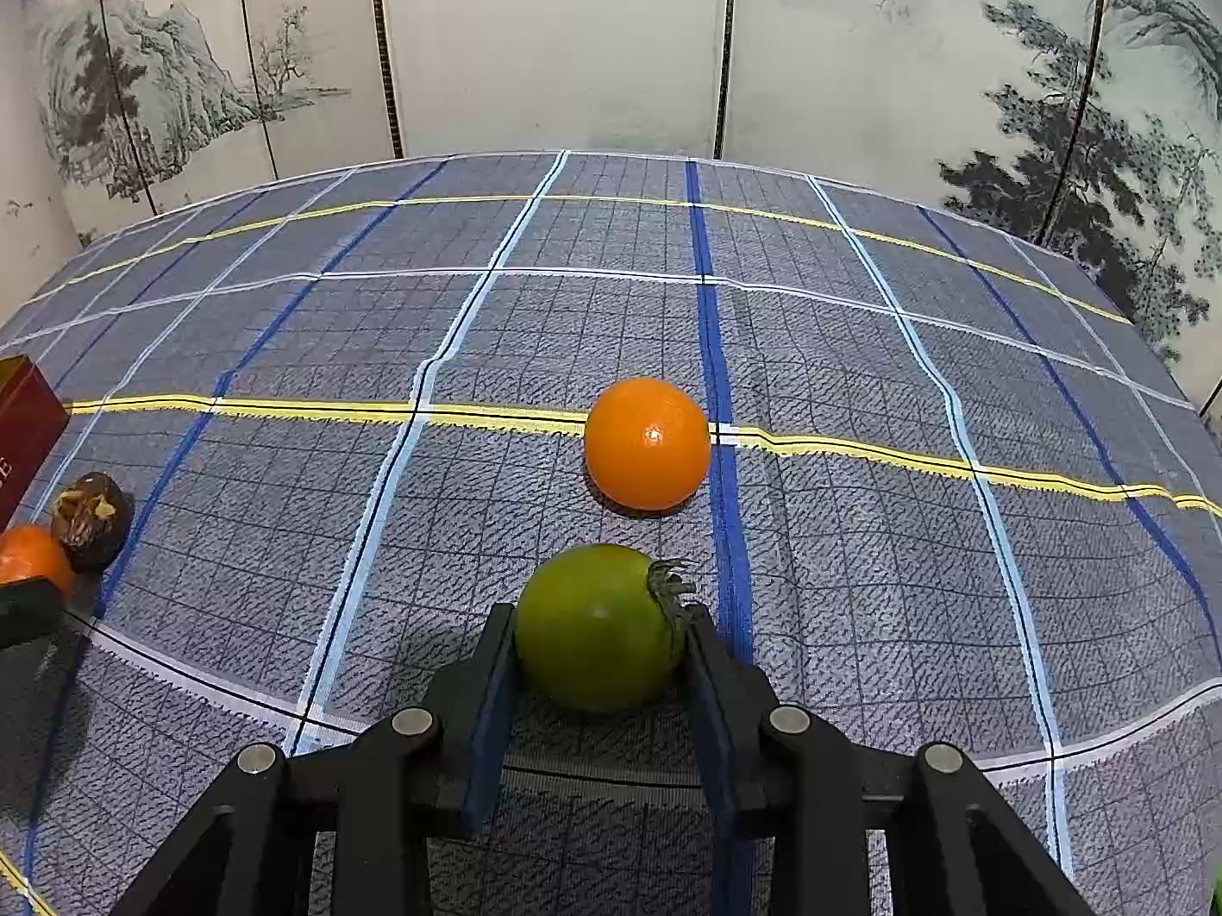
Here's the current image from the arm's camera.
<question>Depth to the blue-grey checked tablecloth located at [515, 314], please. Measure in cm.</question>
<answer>From where the picture was taken, the blue-grey checked tablecloth located at [515, 314] is about 21.7cm away.</answer>
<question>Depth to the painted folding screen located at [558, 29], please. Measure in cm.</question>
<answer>From where the picture was taken, the painted folding screen located at [558, 29] is about 52.3cm away.</answer>
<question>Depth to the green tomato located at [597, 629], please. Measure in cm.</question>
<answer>From where the picture was taken, the green tomato located at [597, 629] is about 9.6cm away.</answer>
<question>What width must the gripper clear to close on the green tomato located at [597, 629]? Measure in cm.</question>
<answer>Width-wise, the green tomato located at [597, 629] comes in at 3.4cm.</answer>
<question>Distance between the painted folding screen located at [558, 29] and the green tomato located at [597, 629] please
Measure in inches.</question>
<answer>Between the painted folding screen located at [558, 29] and the green tomato located at [597, 629], the distance is 30.5in.</answer>
